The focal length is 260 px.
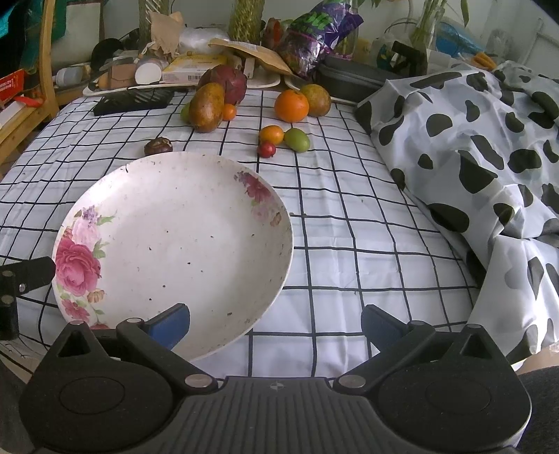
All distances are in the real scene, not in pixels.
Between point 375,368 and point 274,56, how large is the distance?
0.546 m

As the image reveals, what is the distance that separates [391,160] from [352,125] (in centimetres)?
11.0

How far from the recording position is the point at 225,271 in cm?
20.4

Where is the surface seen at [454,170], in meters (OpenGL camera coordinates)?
(0.222, 0.091, -0.264)

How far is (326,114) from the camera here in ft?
1.332

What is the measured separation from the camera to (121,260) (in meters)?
0.193

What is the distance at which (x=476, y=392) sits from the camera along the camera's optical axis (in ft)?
0.133

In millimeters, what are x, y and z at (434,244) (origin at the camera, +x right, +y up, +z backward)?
(180, -2, -262)

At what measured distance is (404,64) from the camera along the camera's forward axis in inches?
18.20

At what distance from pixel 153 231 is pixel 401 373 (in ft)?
0.717

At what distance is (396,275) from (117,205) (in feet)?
0.911

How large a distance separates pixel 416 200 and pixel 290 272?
0.671 ft

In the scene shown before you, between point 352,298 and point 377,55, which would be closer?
point 352,298

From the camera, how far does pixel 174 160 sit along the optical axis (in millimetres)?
242

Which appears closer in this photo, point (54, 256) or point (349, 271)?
point (54, 256)

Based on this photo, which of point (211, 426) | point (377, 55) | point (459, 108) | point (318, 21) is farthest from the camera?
point (377, 55)

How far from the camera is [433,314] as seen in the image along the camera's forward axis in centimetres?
21.0

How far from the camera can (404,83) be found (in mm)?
342

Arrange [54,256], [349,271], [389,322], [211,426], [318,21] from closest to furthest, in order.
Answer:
[211,426], [389,322], [54,256], [349,271], [318,21]

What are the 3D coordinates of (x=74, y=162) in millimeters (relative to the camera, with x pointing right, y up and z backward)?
(-275, 110, -263)

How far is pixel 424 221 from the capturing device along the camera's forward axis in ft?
0.931

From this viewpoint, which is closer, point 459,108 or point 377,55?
point 459,108

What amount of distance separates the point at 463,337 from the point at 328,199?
0.724ft
